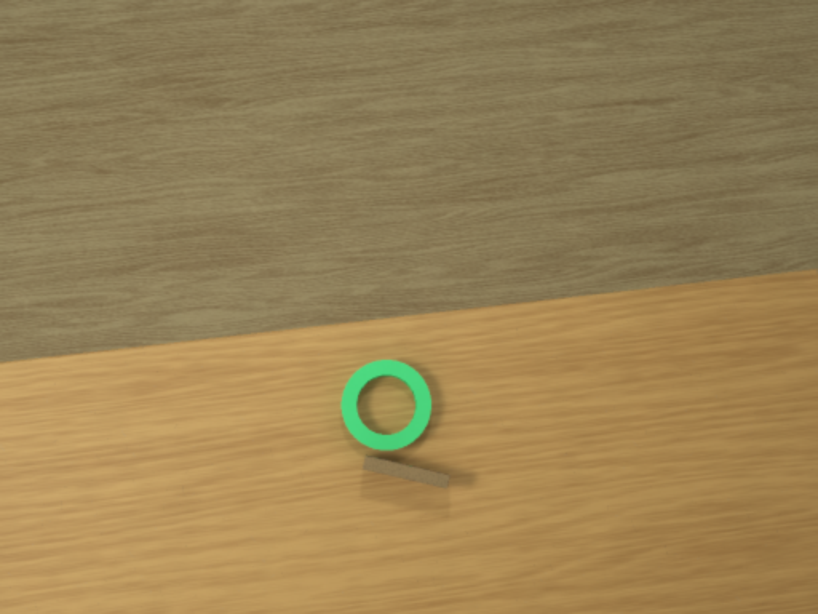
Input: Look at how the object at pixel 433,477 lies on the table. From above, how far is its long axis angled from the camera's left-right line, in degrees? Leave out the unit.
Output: 13
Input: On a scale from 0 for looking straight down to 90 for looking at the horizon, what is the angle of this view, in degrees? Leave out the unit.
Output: 10
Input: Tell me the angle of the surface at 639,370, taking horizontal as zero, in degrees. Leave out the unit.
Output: 0
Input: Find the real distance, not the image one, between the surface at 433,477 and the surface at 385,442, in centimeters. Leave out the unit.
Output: 8
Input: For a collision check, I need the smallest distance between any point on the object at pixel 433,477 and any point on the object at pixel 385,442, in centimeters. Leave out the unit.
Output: 1
